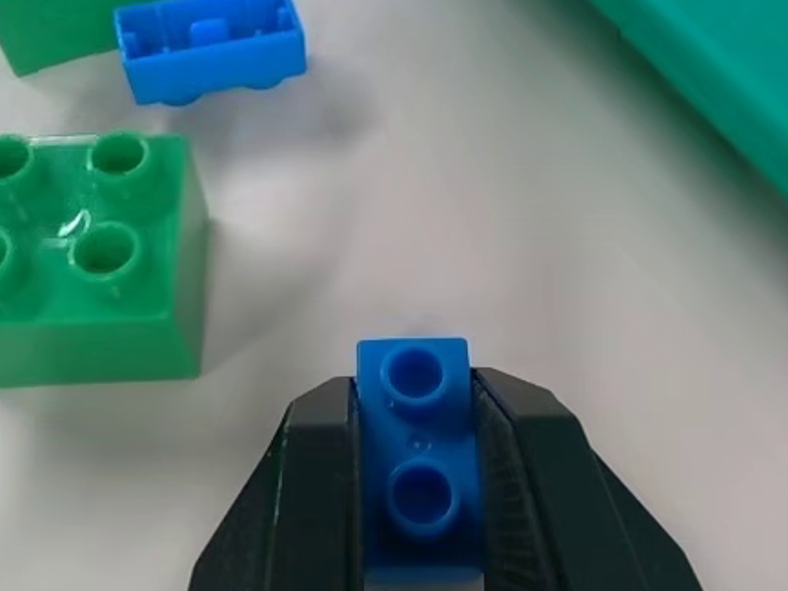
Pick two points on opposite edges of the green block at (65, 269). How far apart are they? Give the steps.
Actual span: about 3.6 cm
Edges: (63, 139), (67, 383)
Span in the image = sqrt((67 - 63)^2 + (383 - 139)^2) = 244 px
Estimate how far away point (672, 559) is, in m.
0.065
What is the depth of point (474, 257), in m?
0.124
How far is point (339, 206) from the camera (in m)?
0.128
